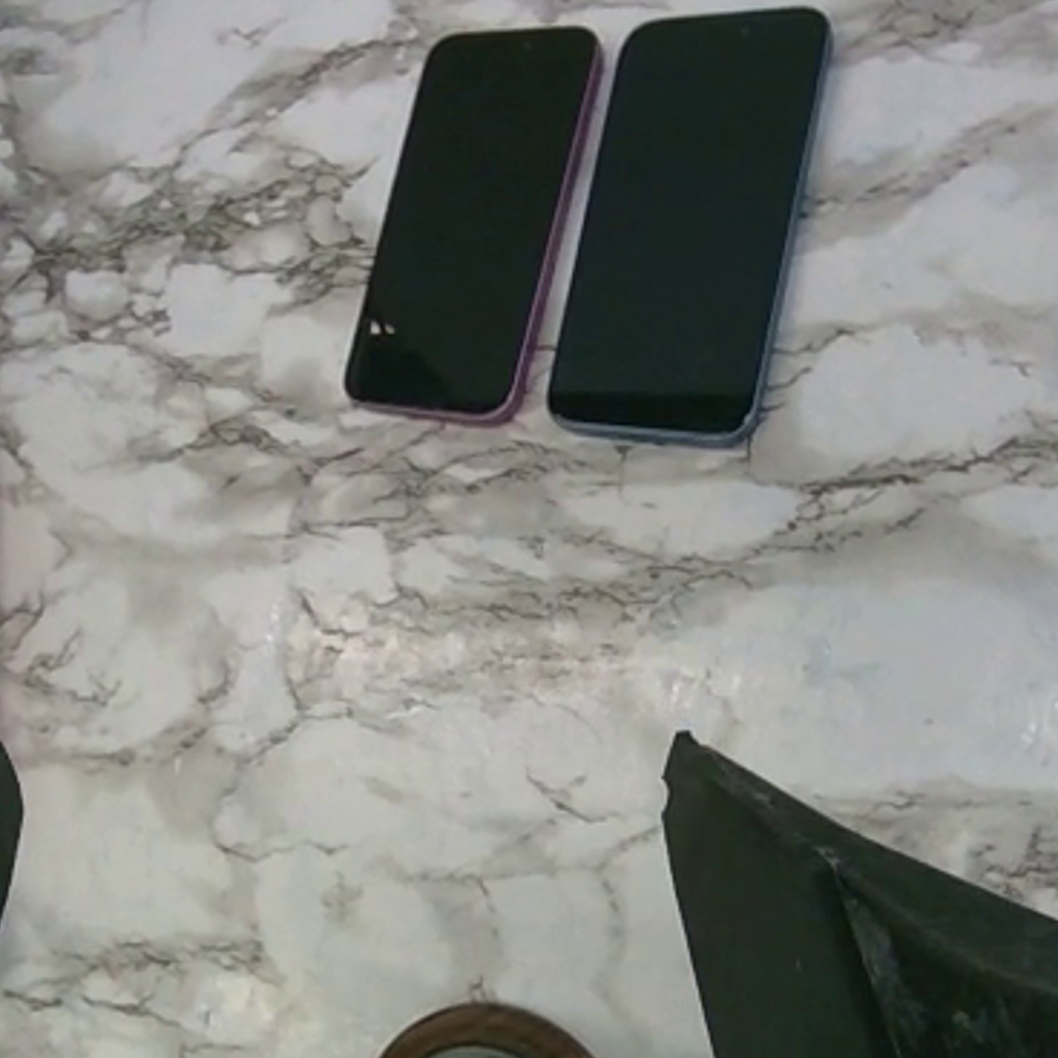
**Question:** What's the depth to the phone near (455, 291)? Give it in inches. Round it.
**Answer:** Approximately 16 in

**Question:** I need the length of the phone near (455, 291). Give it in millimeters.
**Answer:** Approximately 145 mm

